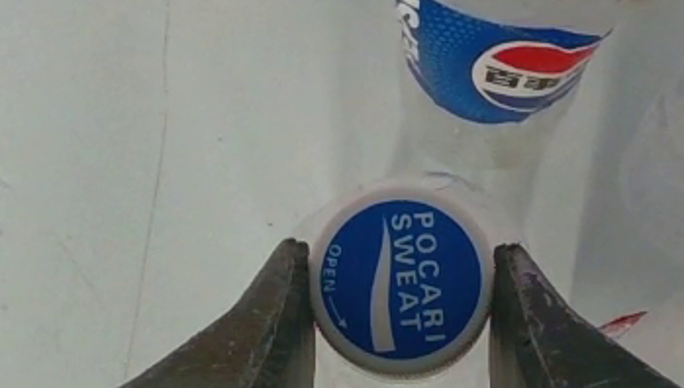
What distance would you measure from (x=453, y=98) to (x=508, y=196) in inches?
3.27

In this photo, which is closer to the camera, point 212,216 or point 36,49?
point 212,216

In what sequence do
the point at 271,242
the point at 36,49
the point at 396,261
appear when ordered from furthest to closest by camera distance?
the point at 36,49, the point at 271,242, the point at 396,261

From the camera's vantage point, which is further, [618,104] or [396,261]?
[618,104]

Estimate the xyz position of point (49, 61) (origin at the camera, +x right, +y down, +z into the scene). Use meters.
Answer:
(-0.127, -0.058, 0.377)

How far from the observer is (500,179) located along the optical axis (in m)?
0.348

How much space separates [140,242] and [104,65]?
0.264 feet

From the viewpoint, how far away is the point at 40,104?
37.2 centimetres

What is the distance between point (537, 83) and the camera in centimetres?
24.9

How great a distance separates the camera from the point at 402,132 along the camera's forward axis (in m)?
0.356

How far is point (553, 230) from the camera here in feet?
1.119

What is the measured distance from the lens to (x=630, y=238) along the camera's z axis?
337 mm

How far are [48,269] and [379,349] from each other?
263 millimetres

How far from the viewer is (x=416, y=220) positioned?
0.130 meters

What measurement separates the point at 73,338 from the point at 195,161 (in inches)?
3.35

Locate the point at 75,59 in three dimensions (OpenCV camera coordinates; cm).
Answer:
(-11.5, -5.9, 37.6)

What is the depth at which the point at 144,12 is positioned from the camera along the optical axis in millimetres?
378

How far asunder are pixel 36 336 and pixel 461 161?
185 mm

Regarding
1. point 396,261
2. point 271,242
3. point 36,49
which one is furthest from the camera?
point 36,49

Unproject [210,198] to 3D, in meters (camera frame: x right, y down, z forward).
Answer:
(-0.054, 0.002, 0.356)

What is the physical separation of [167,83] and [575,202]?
0.592ft

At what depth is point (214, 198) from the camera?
35.6cm
